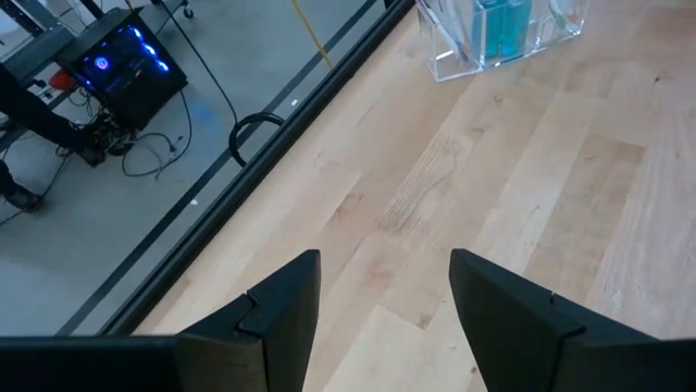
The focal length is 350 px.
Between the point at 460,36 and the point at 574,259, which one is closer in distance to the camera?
the point at 574,259

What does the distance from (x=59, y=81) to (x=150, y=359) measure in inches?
107.55

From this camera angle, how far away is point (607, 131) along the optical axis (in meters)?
0.34

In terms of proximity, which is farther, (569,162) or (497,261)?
(569,162)

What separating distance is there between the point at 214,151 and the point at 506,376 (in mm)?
1946

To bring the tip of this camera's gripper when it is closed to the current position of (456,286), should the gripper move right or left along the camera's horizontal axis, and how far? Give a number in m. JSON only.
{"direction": "right", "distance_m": 0.020}

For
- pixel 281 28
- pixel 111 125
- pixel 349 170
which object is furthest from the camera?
pixel 281 28

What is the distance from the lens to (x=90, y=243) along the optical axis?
5.649ft

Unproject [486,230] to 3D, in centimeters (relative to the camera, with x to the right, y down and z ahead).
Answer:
(12.5, 2.8, 32.3)

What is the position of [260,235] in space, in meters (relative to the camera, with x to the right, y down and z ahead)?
(-0.100, 0.040, 0.390)

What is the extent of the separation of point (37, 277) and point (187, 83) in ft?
4.53

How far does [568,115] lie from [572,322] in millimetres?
374

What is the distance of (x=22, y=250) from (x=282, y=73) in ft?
5.54

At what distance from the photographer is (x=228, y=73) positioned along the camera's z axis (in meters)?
2.25

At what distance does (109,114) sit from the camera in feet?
7.10

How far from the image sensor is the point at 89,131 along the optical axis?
6.942ft

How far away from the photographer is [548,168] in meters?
0.34

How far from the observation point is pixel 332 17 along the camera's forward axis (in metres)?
2.31

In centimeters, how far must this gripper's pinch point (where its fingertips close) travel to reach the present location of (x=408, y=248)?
23.1

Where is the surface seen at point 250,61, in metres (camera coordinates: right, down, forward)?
(-0.647, -0.892, 2.271)

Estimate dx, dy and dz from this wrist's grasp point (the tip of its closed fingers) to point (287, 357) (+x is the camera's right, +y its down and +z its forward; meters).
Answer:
(-0.023, 0.013, -0.038)

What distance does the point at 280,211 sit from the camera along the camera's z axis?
0.40 meters

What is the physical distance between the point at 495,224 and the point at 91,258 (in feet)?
6.34

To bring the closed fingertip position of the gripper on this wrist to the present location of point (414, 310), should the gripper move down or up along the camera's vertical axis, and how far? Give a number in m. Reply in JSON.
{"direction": "down", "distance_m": 0.076}

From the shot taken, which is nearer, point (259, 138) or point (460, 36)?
point (460, 36)

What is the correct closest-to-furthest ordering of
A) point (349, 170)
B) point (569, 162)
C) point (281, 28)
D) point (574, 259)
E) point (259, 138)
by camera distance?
point (574, 259) < point (569, 162) < point (349, 170) < point (259, 138) < point (281, 28)

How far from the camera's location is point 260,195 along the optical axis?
16.60 inches
